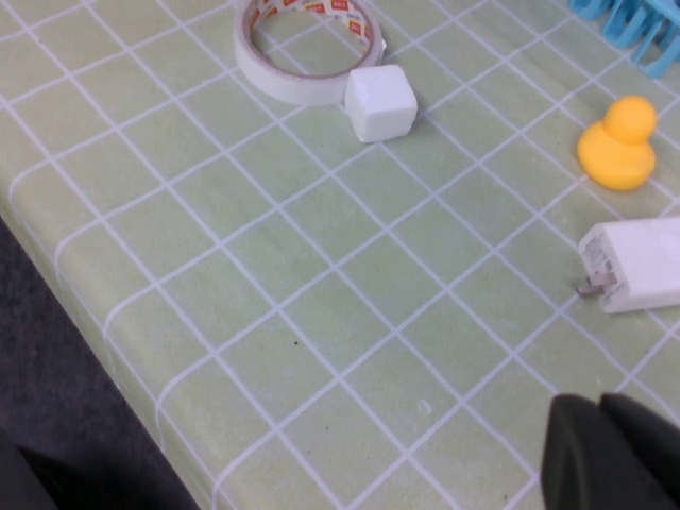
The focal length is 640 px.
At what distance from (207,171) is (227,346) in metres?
0.111

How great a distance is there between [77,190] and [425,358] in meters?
0.212

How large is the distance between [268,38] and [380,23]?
0.082 meters

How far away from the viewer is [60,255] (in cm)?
34.2

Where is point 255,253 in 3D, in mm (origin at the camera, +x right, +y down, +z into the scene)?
(-42, -5, 353)

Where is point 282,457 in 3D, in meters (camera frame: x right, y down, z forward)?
(-0.023, 0.091, 0.300)

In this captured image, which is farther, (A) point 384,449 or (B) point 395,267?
(B) point 395,267

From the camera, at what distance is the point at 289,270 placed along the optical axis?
35.0 cm

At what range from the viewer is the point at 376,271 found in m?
0.357

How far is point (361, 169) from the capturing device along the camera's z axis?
39.2 cm

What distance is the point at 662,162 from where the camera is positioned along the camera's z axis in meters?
0.427

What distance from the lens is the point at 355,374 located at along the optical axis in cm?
32.5

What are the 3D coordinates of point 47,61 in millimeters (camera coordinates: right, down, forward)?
(-175, -125, 400)

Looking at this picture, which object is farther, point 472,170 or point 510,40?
point 510,40

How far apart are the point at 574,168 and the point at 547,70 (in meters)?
0.086

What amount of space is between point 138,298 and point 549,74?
318mm

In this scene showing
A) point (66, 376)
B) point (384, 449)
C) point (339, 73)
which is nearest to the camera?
point (384, 449)

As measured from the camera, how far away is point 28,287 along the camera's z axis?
1.187 meters

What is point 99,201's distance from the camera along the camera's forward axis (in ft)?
1.170

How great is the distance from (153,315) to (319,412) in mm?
98

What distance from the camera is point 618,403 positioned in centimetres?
10.7

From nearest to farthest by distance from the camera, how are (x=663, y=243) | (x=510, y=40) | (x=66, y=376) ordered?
(x=663, y=243) → (x=510, y=40) → (x=66, y=376)

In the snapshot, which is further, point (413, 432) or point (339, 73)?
point (339, 73)
